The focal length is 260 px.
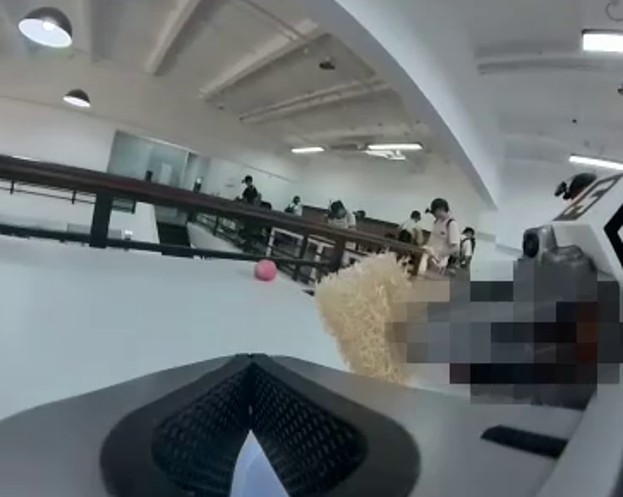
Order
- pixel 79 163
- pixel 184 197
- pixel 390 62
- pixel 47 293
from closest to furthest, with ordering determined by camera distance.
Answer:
pixel 47 293 < pixel 184 197 < pixel 390 62 < pixel 79 163

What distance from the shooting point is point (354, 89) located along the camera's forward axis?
4.085 m

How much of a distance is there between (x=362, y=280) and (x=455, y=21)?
372.2 centimetres

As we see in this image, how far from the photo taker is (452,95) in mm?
2359

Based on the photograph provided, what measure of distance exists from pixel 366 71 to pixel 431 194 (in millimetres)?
2990

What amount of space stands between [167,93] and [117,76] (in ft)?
4.032

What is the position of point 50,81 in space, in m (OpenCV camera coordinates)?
(-5.195, -3.496, 2.966)

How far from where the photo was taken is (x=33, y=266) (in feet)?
1.210

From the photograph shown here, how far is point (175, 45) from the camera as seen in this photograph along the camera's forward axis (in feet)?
11.622

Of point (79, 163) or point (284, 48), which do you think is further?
point (79, 163)

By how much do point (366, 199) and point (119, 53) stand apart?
6.454 m

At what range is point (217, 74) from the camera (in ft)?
14.983

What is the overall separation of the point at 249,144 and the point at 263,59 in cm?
241.4

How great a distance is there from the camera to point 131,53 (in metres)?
3.559

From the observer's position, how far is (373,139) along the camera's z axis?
5568 millimetres

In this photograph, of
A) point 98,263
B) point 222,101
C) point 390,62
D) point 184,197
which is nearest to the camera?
point 98,263

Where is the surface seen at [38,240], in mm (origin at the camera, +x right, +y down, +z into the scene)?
(-762, -6, 482)

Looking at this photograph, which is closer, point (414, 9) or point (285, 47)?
point (414, 9)

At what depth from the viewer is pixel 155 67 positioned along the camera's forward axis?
13.524 feet

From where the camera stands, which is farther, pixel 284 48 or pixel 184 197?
pixel 284 48

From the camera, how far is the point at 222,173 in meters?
5.541

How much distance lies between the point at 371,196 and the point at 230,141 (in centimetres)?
369.3

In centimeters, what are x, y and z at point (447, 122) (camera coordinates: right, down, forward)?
(133.0, -115.1, 226.8)
